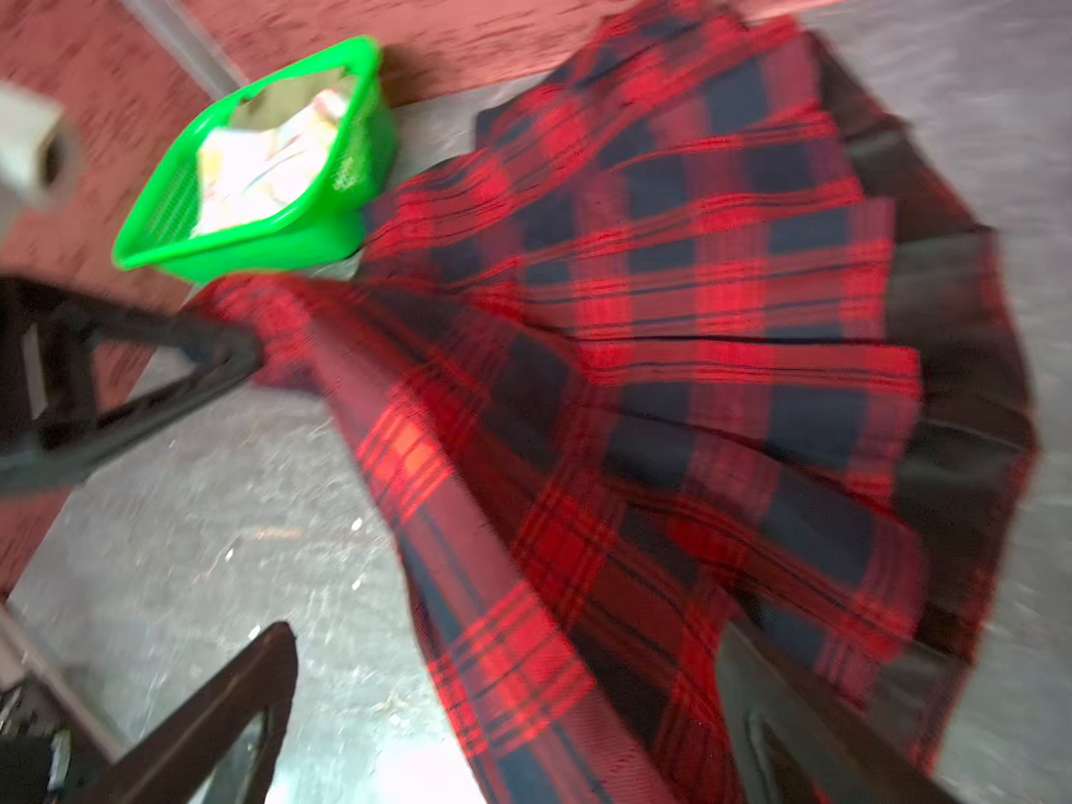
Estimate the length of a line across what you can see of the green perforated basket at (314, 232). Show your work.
Actual span ≈ 38.8 cm
Edges: (112, 254), (394, 126)
Span in the image = √((394 - 112)² + (254 - 126)²) = 310 px
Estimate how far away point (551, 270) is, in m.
0.340
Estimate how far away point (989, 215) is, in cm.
26.8
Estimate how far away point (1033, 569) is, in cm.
20.2
